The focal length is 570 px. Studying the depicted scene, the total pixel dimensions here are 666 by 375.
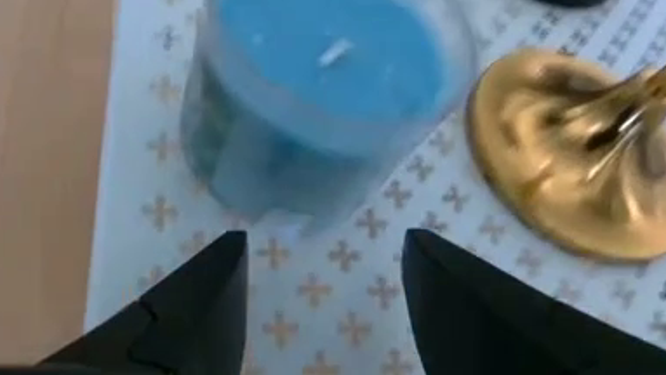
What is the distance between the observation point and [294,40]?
99mm

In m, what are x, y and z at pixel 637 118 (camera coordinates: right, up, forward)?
(0.074, 0.017, 0.146)

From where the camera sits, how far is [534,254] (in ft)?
0.472

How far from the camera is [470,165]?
15.1cm

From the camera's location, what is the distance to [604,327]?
7.2 cm

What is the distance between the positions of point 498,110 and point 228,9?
8.4cm

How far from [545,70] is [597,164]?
3.3cm

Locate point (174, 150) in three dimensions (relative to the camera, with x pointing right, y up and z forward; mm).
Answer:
(-36, 8, 123)

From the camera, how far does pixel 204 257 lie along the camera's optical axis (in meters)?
0.090

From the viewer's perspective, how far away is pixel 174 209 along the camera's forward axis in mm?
116

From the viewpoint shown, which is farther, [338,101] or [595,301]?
[595,301]

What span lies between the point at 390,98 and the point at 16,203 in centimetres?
20.6

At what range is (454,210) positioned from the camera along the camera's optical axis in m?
0.142

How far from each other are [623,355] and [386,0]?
0.076m

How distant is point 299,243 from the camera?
0.402 ft

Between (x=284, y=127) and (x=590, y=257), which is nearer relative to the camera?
(x=284, y=127)

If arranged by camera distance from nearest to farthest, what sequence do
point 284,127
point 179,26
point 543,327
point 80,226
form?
1. point 543,327
2. point 284,127
3. point 179,26
4. point 80,226

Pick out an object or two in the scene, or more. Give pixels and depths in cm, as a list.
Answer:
- blue candle [320, 75]: 9.7 cm
